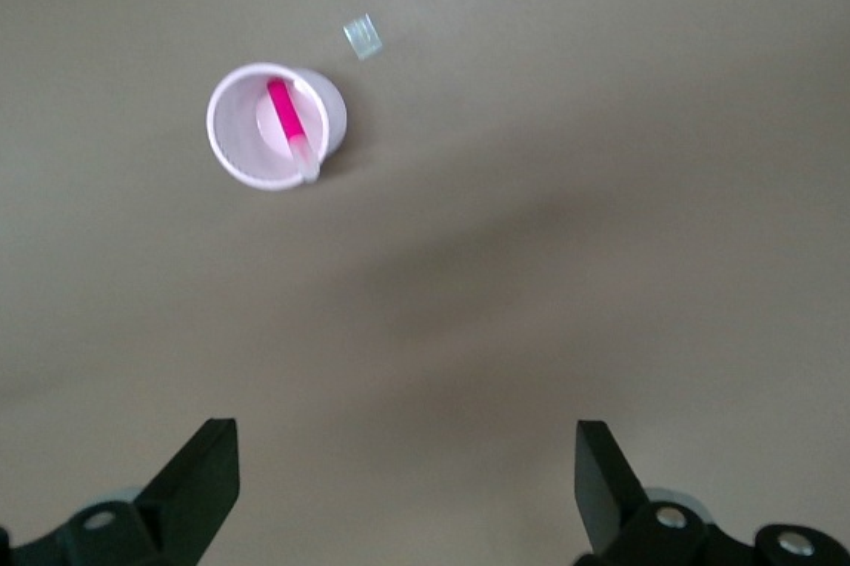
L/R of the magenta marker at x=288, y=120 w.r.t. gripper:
left
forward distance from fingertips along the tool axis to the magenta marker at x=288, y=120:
11.0 in
